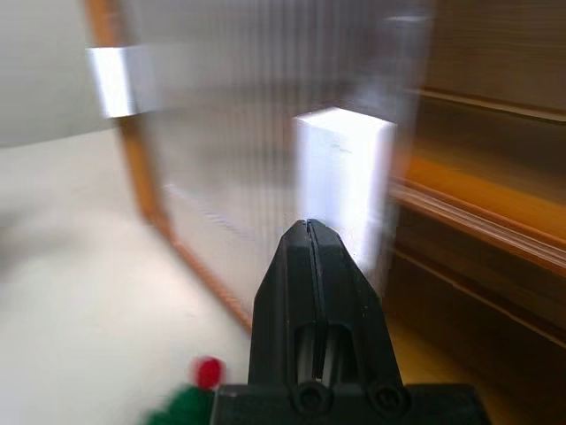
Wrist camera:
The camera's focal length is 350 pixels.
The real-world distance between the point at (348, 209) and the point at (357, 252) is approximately 0.6 inches.
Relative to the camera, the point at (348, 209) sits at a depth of 3.8 inches.
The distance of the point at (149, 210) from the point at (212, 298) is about 5.2 inches.
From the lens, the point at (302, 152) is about 4.0 inches away.
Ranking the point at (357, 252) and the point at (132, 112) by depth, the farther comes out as the point at (132, 112).
